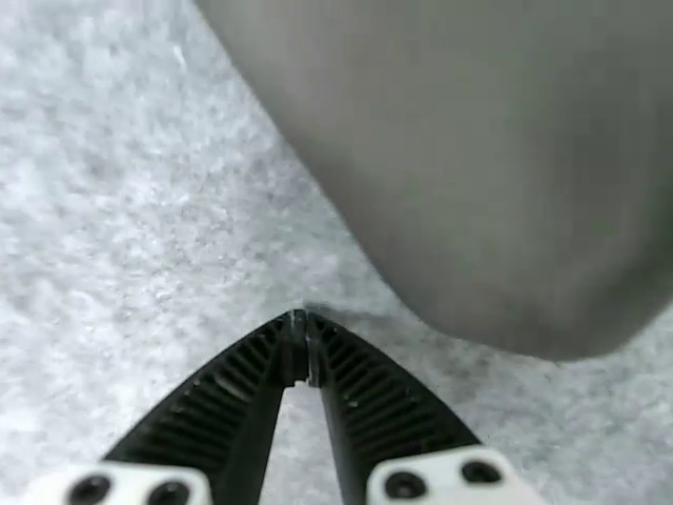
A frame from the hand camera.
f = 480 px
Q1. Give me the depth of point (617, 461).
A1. 153 mm

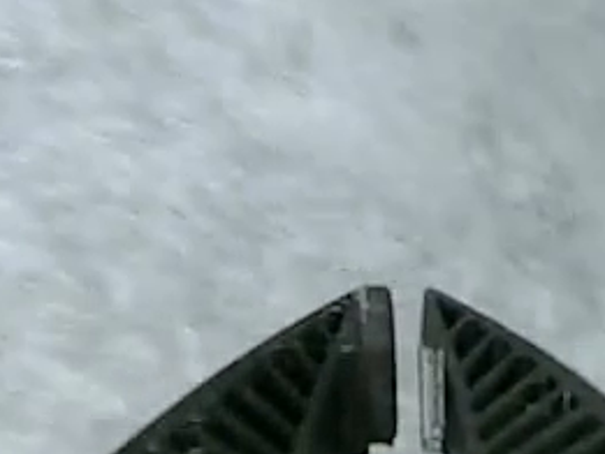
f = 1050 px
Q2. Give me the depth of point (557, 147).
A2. 249 mm

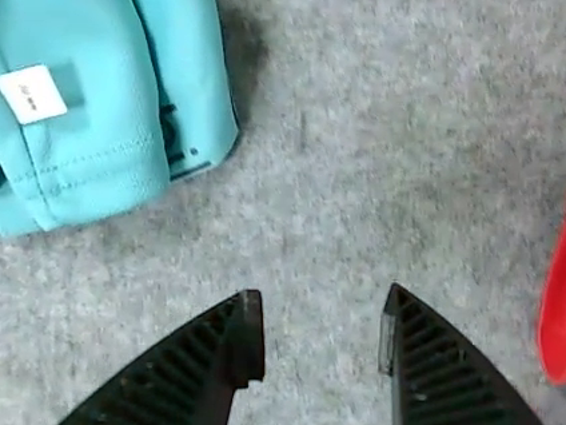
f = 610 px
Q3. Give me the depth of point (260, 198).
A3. 211 mm

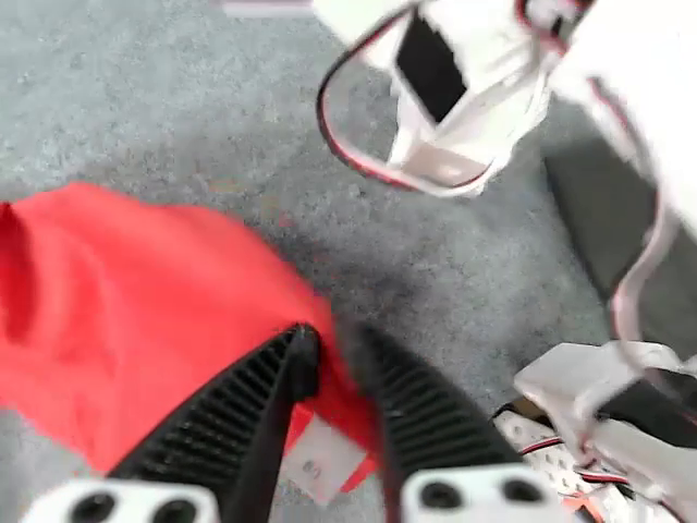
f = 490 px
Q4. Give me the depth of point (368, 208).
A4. 326 mm

